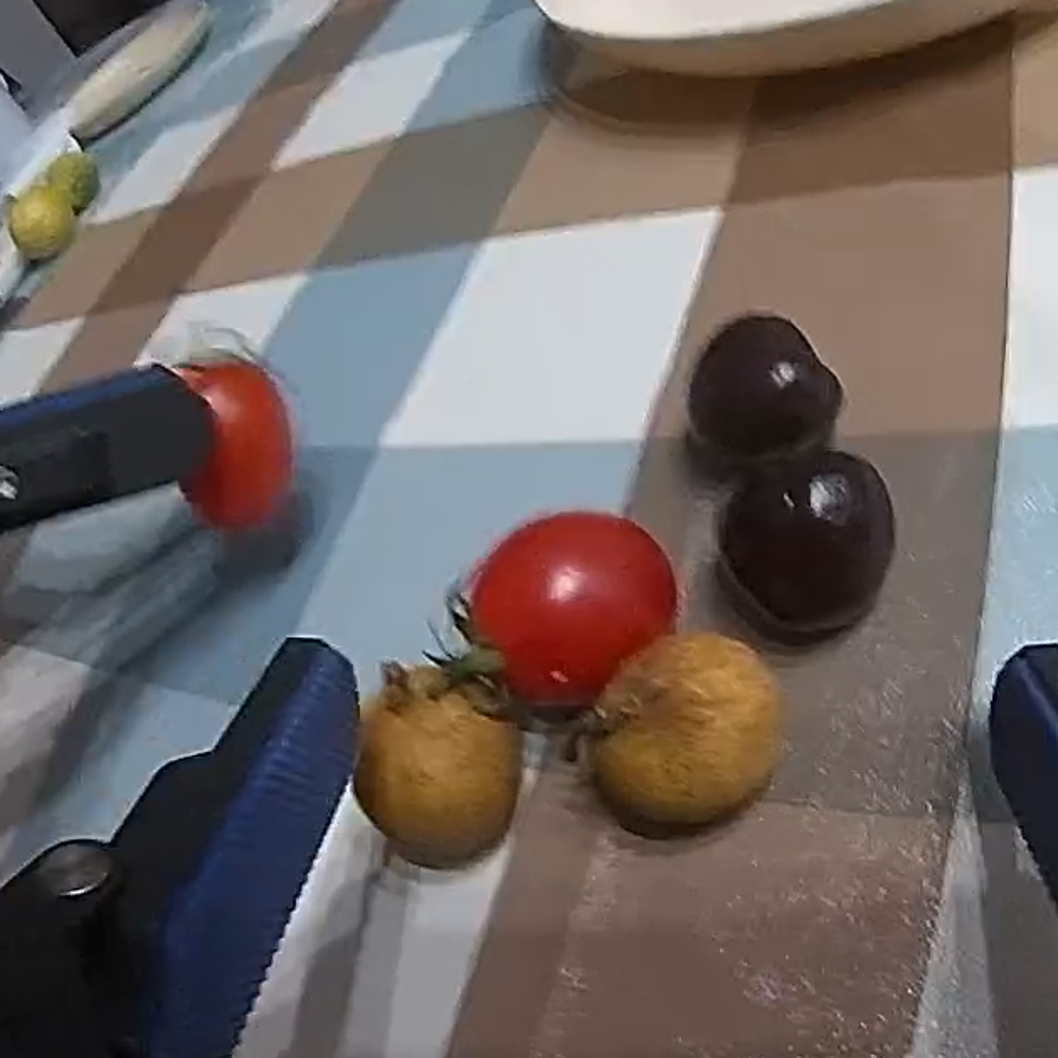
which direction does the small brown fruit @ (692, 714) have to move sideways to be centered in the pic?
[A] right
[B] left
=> B
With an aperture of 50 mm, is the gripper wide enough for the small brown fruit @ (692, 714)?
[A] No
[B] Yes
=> B
